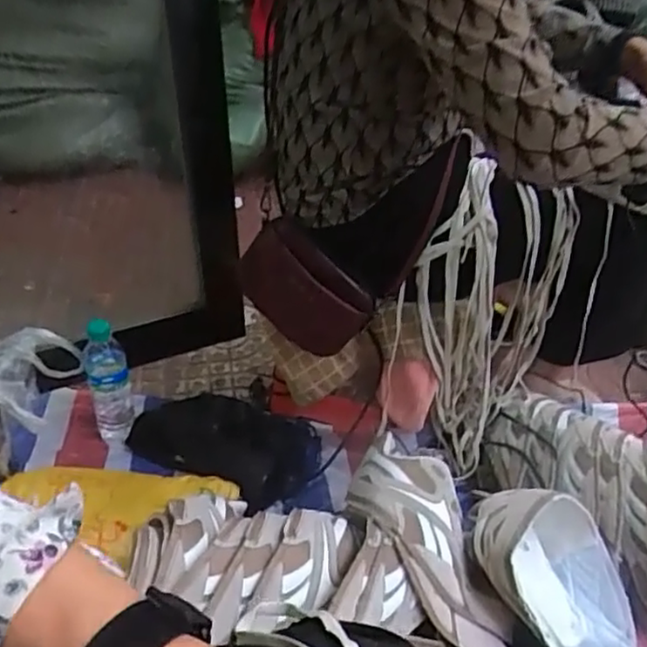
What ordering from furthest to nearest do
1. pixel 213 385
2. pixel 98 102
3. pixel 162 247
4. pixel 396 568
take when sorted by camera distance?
pixel 98 102 > pixel 162 247 > pixel 213 385 > pixel 396 568

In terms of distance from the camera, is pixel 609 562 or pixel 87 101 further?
pixel 87 101

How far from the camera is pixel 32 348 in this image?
3.274 ft

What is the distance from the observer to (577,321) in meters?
1.028

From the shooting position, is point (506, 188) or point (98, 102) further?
point (98, 102)

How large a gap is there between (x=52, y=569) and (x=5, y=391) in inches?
30.07

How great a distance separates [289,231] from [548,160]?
1.173 feet

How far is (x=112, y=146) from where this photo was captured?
6.559 ft

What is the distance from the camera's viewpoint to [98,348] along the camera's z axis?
1.011 m

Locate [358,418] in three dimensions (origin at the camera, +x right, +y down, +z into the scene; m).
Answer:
(0.056, 0.151, 1.028)

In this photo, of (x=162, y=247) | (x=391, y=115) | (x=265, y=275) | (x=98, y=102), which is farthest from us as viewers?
(x=98, y=102)

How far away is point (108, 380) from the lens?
1013 mm

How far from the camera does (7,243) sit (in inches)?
63.30

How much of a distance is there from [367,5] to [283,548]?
613 mm

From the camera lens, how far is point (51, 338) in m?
1.019

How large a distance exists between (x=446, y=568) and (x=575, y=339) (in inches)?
18.73

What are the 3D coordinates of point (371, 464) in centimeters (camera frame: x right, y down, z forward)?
(5.9, 17.4, 80.3)

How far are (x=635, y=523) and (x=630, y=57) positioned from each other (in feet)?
2.593

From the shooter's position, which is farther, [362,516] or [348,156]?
[348,156]

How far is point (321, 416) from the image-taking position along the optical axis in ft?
3.520

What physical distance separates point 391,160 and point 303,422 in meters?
0.454

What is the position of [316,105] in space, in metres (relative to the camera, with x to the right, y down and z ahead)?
(-0.008, -0.271, 0.818)

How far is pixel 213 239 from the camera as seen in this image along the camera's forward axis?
168.0cm
